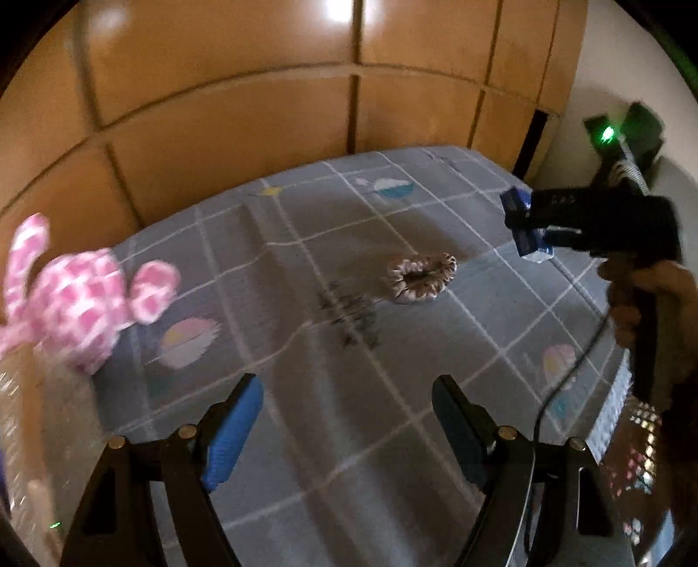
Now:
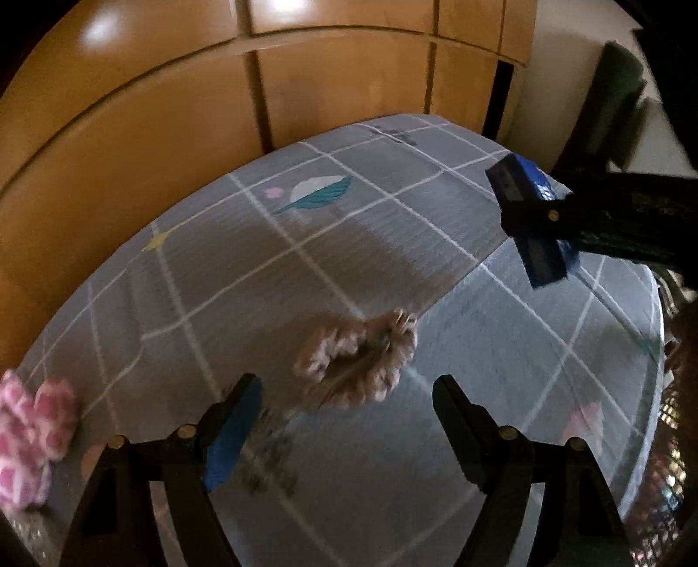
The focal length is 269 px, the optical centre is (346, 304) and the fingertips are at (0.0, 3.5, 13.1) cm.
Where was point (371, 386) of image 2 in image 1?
[429, 289]
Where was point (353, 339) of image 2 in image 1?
[420, 264]
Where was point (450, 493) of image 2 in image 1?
[477, 360]
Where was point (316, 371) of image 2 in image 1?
[398, 274]
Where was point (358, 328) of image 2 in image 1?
[423, 259]
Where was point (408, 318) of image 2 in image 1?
[451, 257]
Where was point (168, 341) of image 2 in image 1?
[288, 250]
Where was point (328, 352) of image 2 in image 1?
[406, 267]
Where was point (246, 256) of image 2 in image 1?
[345, 214]
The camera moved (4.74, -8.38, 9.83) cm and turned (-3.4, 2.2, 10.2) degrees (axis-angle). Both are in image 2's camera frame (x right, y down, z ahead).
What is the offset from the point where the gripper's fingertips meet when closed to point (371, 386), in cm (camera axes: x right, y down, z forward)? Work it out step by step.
Same point in image 1: (429, 289)
Lens distortion: small
Without the rotation = (429, 289) rotated by (3.4, -2.2, -10.2) degrees = (413, 260)
Parallax in y = 260 - 386 = -126 px
Pixels from centre = 260 - 304 = -44 px
Depth = (focal length * move down - pixels from centre * move ahead) / parallax = (269 * (-8.38) - (-44) * 9.83) / (-126) = (-2254.22 - (-432.52)) / (-126) = -1821.7 / (-126) = 14.5 cm
Right of the camera: about 1.4 cm
Down from the camera: about 4.6 cm
Offset = (right, down, depth) - fingertips = (1.4, 4.6, 14.5) - (0.0, 3.5, 13.1) = (1.4, 1.1, 1.4) cm
Between the fingers? maybe
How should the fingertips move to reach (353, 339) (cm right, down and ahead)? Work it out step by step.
Same point in image 1: (420, 264)
Lens distortion: small
Without the rotation = (420, 264) rotated by (3.4, -2.2, -10.2) degrees = (400, 236)
Parallax in y = 236 - 339 = -103 px
Pixels from centre = 236 - 304 = -68 px
Depth = (focal length * move down - pixels from centre * move ahead) / parallax = (269 * (-8.38) - (-68) * 9.83) / (-103) = (-2254.22 - (-668.44)) / (-103) = -1585.78 / (-103) = 15.4 cm
Right of the camera = (x - centre x) * depth / focal length = (353 - 346) * 15.4 / 269 = 0.4 cm
Down from the camera = (y - centre y) * depth / focal length = (339 - 304) * 15.4 / 269 = 2.0 cm
Offset = (right, down, depth) - fingertips = (0.4, 2.0, 15.4) - (0.0, 3.5, 13.1) = (0.4, -1.5, 2.3) cm
Between the fingers? no
